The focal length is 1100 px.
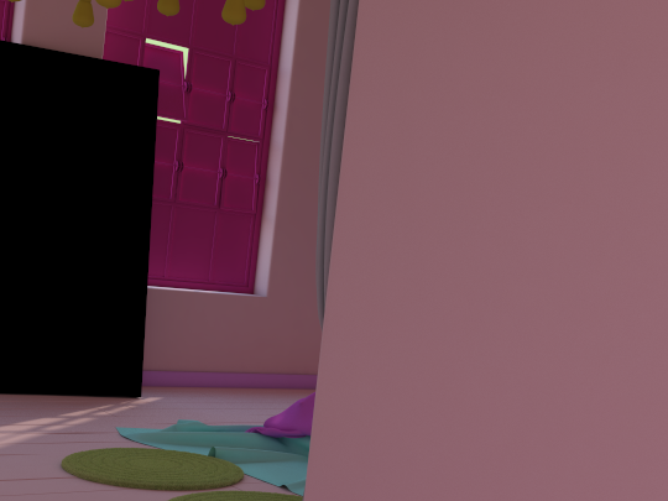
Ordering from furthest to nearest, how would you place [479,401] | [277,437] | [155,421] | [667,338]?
[155,421] → [277,437] → [479,401] → [667,338]

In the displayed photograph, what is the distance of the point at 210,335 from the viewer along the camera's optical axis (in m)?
8.27

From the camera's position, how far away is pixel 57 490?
4.54m

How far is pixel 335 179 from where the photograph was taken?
341 cm

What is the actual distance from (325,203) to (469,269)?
768 mm

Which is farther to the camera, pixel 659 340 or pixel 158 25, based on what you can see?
pixel 158 25

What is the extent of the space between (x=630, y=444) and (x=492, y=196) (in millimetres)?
752

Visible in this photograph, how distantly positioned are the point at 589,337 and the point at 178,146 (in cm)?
611

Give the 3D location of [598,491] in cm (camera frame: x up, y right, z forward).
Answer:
(-54, 59, 241)

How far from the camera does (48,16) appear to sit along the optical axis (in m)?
7.45

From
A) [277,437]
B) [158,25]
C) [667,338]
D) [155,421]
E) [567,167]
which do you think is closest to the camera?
[667,338]

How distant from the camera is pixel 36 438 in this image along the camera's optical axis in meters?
5.60

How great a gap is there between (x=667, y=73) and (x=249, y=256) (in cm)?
646

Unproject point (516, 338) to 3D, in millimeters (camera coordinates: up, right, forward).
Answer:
(-216, 449, 2667)

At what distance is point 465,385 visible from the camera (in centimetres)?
280

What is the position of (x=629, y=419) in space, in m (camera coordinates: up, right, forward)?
(-0.37, 0.65, 2.36)

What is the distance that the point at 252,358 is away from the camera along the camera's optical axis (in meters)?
8.49

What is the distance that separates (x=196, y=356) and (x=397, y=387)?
17.5 ft

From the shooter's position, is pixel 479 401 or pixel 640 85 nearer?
pixel 640 85

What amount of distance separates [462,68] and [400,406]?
93cm

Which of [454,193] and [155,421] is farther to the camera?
[155,421]

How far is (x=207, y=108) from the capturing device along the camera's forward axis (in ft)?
27.6

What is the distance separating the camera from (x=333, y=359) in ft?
10.7
